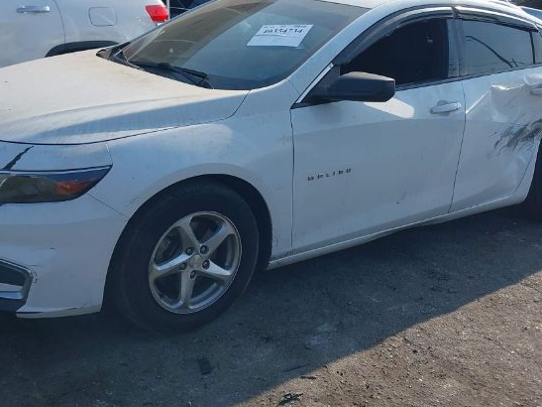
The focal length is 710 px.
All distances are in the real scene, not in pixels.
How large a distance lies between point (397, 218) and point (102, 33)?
348 cm

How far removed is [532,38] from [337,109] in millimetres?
2076

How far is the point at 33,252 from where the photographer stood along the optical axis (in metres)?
2.88

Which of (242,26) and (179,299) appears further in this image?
(242,26)

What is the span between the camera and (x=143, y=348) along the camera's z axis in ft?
10.8

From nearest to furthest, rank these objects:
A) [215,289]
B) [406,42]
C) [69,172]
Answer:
[69,172] → [215,289] → [406,42]

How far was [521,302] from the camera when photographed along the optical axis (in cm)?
404

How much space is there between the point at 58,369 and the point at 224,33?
210cm

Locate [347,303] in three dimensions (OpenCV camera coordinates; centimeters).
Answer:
(41, 54, 388)

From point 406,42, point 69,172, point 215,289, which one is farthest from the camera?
point 406,42

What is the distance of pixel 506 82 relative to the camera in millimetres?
4573

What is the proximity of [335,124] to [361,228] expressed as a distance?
650mm

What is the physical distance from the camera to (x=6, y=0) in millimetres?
5883

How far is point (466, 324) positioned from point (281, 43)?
1783 millimetres

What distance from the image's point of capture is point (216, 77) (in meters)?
3.68

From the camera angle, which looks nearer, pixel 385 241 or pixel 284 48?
pixel 284 48

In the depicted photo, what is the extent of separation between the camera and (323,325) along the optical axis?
143 inches

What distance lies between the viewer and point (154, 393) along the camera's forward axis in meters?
2.97

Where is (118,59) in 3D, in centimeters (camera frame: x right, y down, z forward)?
(-93, -88, 431)

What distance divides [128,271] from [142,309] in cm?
21

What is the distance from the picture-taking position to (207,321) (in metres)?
3.45

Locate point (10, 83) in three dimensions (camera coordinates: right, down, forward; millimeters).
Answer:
(-1355, -621, 3674)

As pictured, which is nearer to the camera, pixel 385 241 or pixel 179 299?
pixel 179 299
